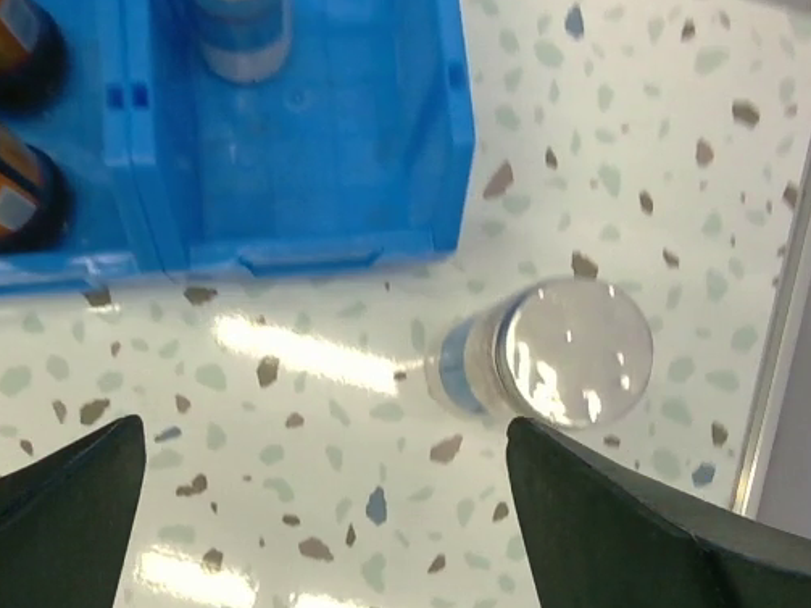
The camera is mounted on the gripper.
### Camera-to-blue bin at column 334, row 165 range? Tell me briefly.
Looks like 38.5 cm.

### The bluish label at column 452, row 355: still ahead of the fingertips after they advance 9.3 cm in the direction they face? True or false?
true

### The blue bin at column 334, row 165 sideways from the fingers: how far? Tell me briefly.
Something like 0.3 cm right.

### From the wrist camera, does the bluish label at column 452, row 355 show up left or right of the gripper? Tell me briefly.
Right, judging by the image.

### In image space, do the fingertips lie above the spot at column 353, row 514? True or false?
True.

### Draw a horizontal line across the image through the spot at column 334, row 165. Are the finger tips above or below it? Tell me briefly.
The finger tips appear below the spot at column 334, row 165 in the image.

